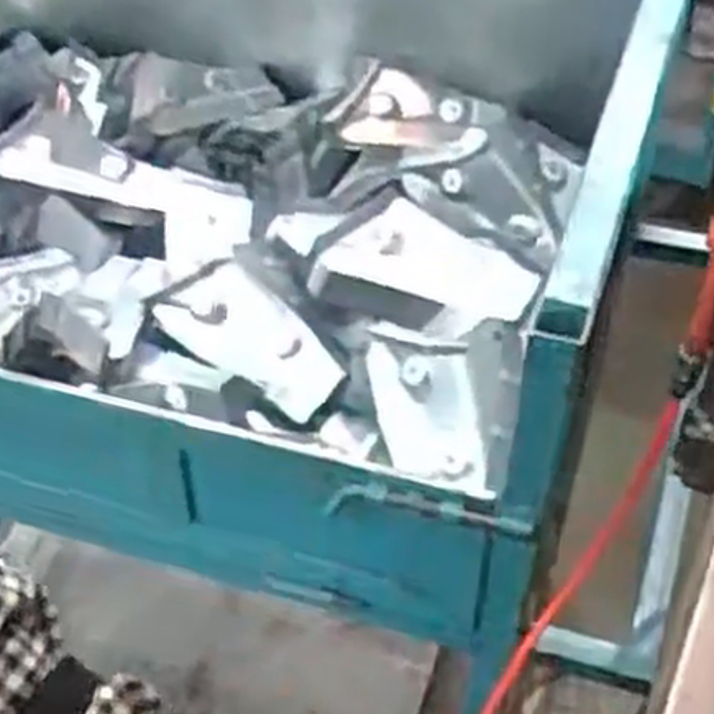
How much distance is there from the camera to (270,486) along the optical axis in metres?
1.060

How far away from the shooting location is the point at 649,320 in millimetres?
2320

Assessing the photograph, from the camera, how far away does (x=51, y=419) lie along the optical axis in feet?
3.605

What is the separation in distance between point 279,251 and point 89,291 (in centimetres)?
20.0

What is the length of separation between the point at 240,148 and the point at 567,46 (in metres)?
0.368

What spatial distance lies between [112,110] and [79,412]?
1.799 feet

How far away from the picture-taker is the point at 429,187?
1309 millimetres

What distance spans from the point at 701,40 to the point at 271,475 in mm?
1936

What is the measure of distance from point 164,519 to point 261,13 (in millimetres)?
633

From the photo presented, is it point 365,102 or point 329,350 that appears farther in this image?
point 365,102

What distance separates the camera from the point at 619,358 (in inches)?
93.61

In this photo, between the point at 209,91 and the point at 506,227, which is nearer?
the point at 506,227

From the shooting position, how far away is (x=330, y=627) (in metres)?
1.635

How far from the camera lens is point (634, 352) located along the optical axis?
235.7cm

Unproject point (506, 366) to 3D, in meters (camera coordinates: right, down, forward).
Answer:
(0.134, 0.010, 1.104)

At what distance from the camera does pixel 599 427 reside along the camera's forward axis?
2.429 metres

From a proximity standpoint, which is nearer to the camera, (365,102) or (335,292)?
(335,292)

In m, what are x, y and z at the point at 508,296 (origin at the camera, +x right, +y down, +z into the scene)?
(0.139, -0.055, 1.139)

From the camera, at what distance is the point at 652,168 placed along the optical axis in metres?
2.476

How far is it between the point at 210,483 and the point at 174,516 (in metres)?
0.069

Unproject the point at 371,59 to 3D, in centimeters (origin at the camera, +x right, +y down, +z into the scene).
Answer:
(1.5, -33.8, 141.6)
